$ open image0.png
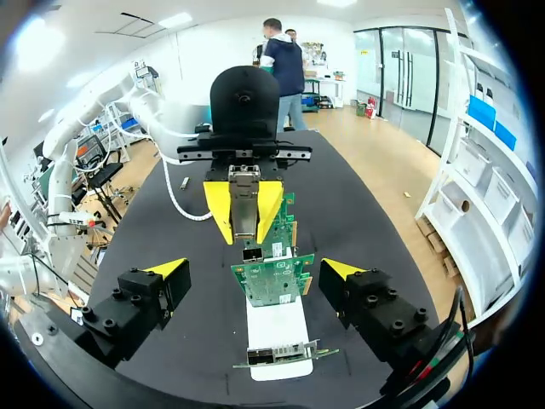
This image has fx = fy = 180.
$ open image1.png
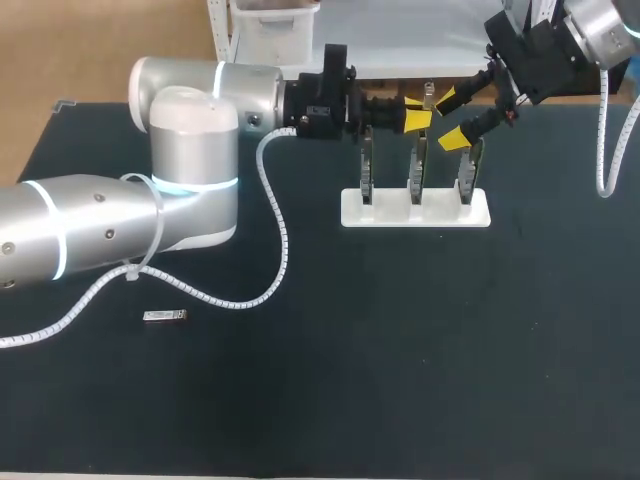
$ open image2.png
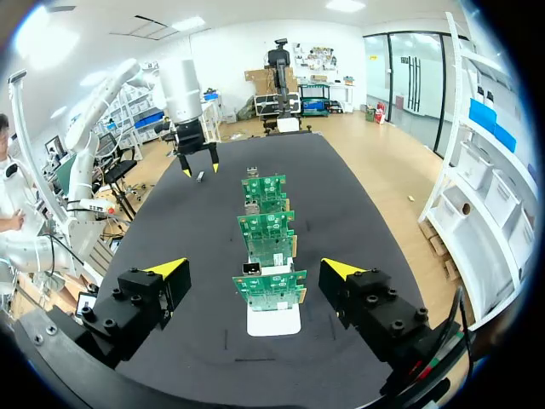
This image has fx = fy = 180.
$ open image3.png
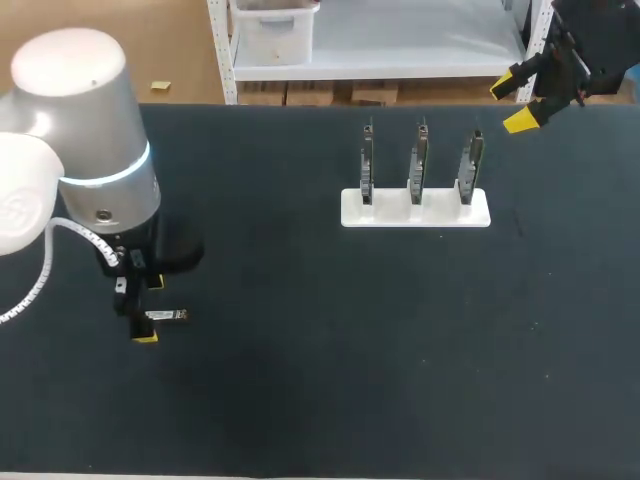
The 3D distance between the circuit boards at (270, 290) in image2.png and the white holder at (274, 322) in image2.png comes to 10.7 cm.
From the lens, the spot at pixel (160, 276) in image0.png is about 6.9 cm away.
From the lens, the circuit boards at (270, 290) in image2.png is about 16.2 cm away.
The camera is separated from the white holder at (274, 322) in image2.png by 21.9 cm.
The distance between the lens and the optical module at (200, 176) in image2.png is 57.1 cm.
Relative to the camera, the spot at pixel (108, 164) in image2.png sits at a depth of 117.1 cm.
